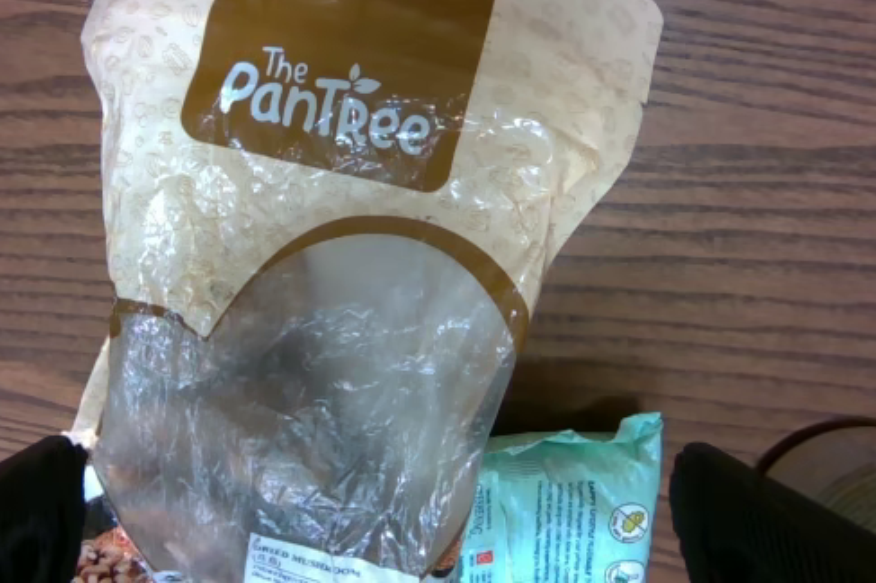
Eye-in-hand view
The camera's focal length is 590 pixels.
Question: how far is the white label at (267, 553) off the gripper centerline, left or right? Answer in a sentence.
Answer: The left/right displacement of the white label at (267, 553) relative to the tool tip is 35 mm to the left.

Question: Fingertips to the brown Pantree pouch, what's the distance? Reply in plain English.
Answer: Straight-line range from the fingertips to the brown Pantree pouch: 88 mm.

Question: In your own frame, how far and which ways do you need to move to touch the green packet? Answer in a sentence.
Answer: The hand-frame displacement from the fingertips to the green packet is 50 mm to the right, 75 mm down and 54 mm forward.

Question: Would a 20 mm advance of the TCP along its approach vector fall short of the white label at (267, 553)?
Answer: yes

